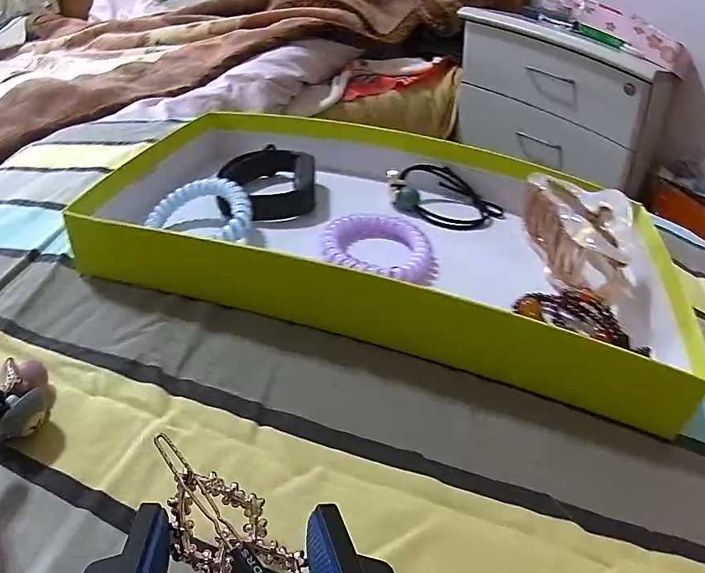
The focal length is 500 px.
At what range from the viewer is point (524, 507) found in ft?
0.457

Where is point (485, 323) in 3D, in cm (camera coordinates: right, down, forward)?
(4.5, 1.1, 16.5)

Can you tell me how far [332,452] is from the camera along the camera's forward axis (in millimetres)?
148

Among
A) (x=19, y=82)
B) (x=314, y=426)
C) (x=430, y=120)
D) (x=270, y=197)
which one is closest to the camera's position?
(x=314, y=426)

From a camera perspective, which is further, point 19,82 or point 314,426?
point 19,82

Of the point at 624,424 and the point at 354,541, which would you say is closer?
the point at 354,541

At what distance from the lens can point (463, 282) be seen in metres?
0.226

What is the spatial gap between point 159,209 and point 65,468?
0.142 meters

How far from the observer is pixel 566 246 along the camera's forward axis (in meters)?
0.219

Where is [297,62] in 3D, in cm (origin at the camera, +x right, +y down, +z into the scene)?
(-7.2, -38.4, 78.8)

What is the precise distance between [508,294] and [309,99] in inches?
27.33

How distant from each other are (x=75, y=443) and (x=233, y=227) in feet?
0.387

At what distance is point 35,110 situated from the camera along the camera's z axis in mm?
580

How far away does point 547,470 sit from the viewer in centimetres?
15.1

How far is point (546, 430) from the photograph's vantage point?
0.541 feet

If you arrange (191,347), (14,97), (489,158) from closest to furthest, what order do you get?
1. (191,347)
2. (489,158)
3. (14,97)

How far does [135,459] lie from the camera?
13.7 cm

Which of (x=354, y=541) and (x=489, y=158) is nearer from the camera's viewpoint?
(x=354, y=541)

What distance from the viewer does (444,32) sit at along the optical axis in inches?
39.45

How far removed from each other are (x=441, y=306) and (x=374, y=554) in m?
0.082

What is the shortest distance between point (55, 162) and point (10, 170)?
0.042 meters

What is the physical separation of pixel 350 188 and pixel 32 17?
2554mm

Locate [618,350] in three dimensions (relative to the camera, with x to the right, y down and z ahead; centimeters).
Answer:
(9.3, 1.6, 15.4)
